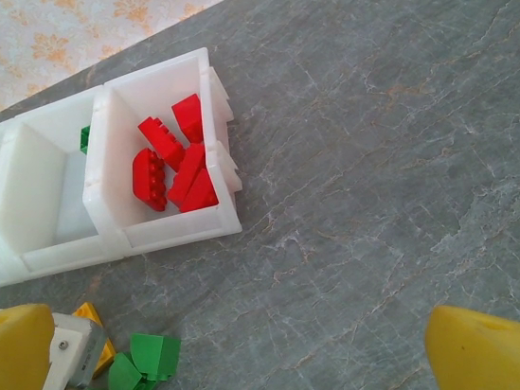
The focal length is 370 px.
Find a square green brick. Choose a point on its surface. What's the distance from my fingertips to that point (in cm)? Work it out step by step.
Where the fingertips would meet: pixel (241, 323), depth ≈ 9.3 cm
Square green brick: pixel (154, 353), depth ≈ 30.0 cm
Ahead = object depth − fingertip depth = 30.0 − 9.3 = 20.7 cm
Right of the fingertips ≈ -7.0 cm
Down from the fingertips ≈ 10.3 cm
Total distance = √(ahead² + right² + down²) = √(20.7² + (-7.0)² + 10.3²) = 24.2 cm
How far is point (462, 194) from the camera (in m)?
0.302
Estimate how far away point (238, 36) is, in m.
0.479
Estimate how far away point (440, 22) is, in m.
0.385
